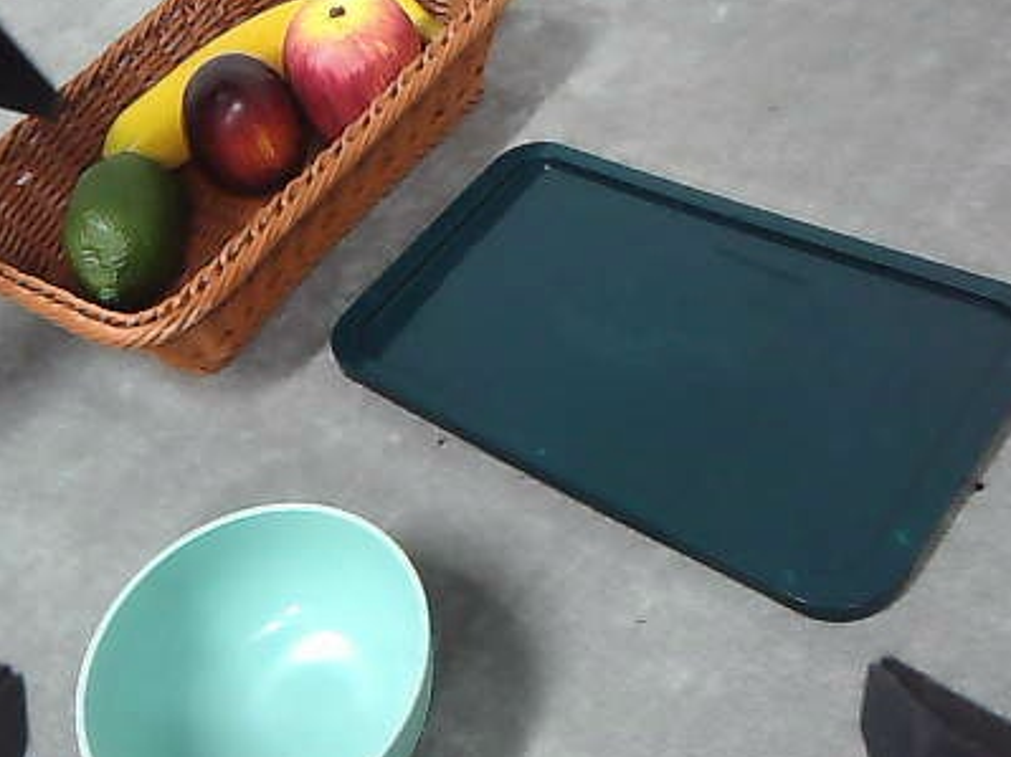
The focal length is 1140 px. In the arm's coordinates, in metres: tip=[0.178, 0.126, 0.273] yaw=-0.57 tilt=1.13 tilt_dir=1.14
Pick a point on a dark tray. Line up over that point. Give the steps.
Dark tray: at (703, 363)
Going straight down, the gripper lands: below the image
Offset right in the image ≈ 0.043 m
Offset up in the image ≈ 0.271 m
Image right, in the arm's axes = (cos(yaw), sin(yaw)) = (cos(-0.57), sin(-0.57)) = (0.842, -0.540)
Image up, in the arm's axes = (-sin(yaw), cos(yaw)) = (0.540, 0.842)
Move = offset right × image right + offset up × image up = 0.043 × (0.842, -0.540) + 0.271 × (0.540, 0.842) = (0.183, 0.205) m
New position = tip + move = (0.178, 0.126) + (0.183, 0.205) = (0.361, 0.331) m
Distance to move = √(0.183² + 0.205²) = 0.275 m
Lined up to begin with (within 0.02 m)? 0.275 ≥ 0.02, so no
